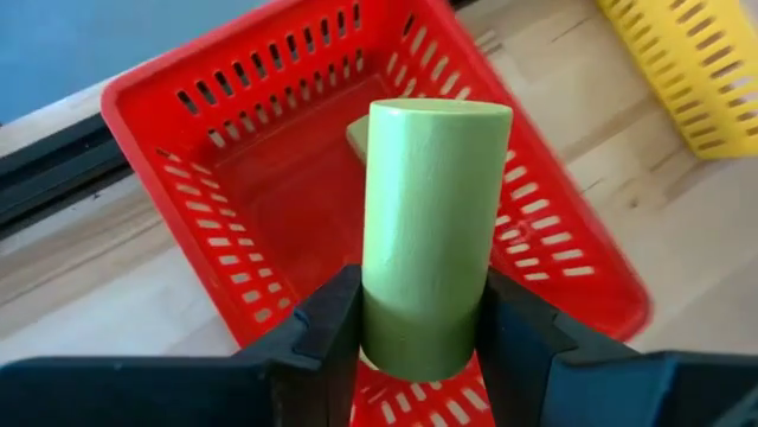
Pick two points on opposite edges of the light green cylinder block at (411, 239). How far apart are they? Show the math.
Real size ≈ 2.8 cm
Edge pixels: (364, 237), (491, 243)
Size in the image = sqrt((491 - 364)^2 + (243 - 237)^2) = 127 px
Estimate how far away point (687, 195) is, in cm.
19.4
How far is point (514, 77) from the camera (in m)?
0.193
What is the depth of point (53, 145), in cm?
14.7
